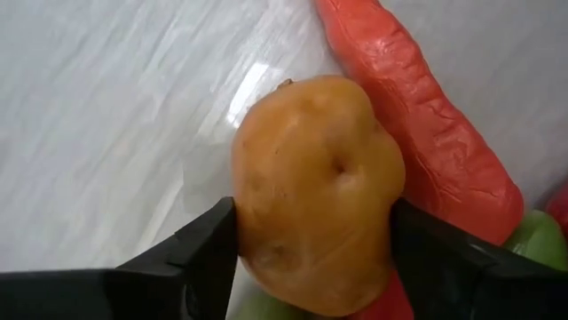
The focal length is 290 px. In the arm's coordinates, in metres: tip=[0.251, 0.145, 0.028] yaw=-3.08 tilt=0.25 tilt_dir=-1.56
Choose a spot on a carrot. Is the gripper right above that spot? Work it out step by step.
Carrot: at (426, 133)
Spot straight below the gripper: (313, 213)
Gap right in the image: about 0.045 m
Gap up in the image: about 0.030 m
Image right, in the arm's axes = (cos(yaw), sin(yaw)) = (cos(-3.08), sin(-3.08)) = (-0.998, -0.062)
Image up, in the arm's axes = (-sin(yaw), cos(yaw)) = (0.062, -0.998)
Move = gap right * image right + gap up * image up = 0.045 * (-0.998, -0.062) + 0.030 * (0.062, -0.998) = (-0.043, -0.033) m
Goal = tip + move = (0.251, 0.145) + (-0.043, -0.033) = (0.208, 0.112) m
Length of the move = sqrt((-0.043)^2 + (-0.033)^2) = 0.054 m
Lined up (within 0.02 m)? 0.054 >= 0.02, so no
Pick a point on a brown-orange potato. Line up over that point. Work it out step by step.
Brown-orange potato: at (310, 186)
Spot straight below the gripper: (313, 213)
Gap right in the image: about -0.004 m
Gap up in the image: about 0.014 m
Image right, in the arm's axes = (cos(yaw), sin(yaw)) = (cos(-3.08), sin(-3.08)) = (-0.998, -0.062)
Image up, in the arm's axes = (-sin(yaw), cos(yaw)) = (0.062, -0.998)
Move = gap right * image right + gap up * image up = -0.004 * (-0.998, -0.062) + 0.014 * (0.062, -0.998) = (0.005, -0.014) m
Goal = tip + move = (0.251, 0.145) + (0.005, -0.014) = (0.256, 0.131) m
Length of the move = sqrt(0.005^2 + (-0.014)^2) = 0.015 m
Lined up to begin with (within 0.02 m)? 0.015 < 0.02, so yes
